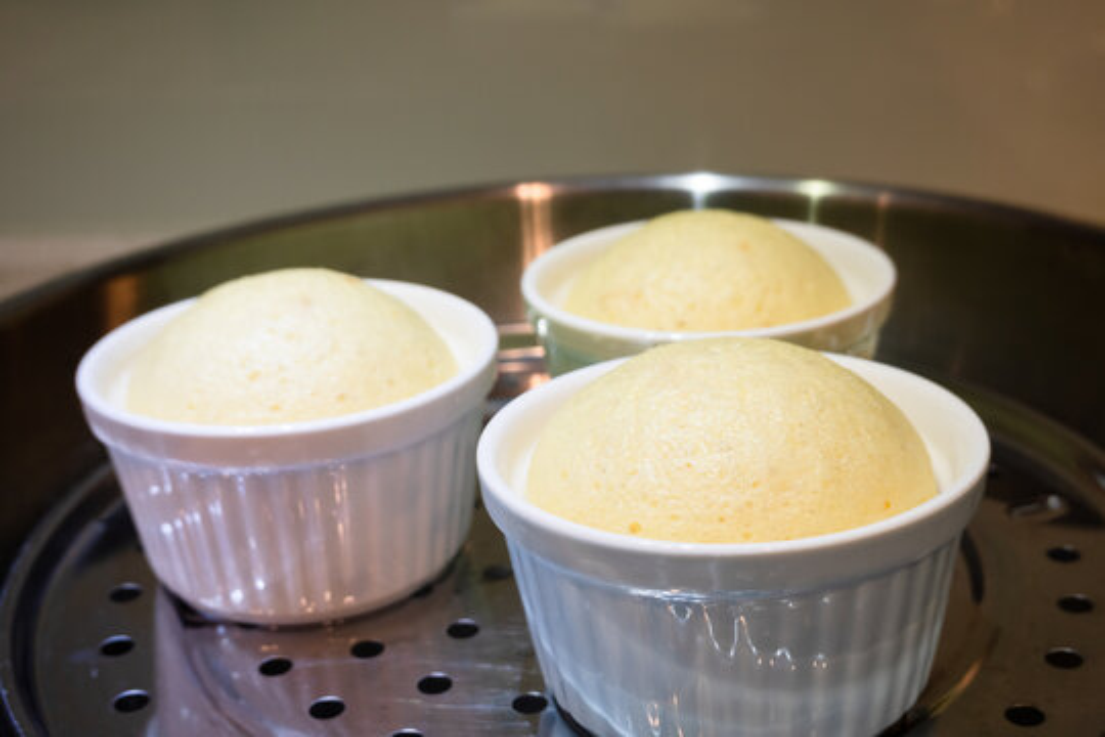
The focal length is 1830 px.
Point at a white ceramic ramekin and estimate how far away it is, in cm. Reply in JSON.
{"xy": [301, 482], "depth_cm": 38.3}
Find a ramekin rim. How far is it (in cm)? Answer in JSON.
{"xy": [723, 549], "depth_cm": 30.9}
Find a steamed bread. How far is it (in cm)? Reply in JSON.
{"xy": [727, 449], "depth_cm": 33.3}
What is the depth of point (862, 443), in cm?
33.7
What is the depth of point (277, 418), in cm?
38.9
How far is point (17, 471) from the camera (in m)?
0.435
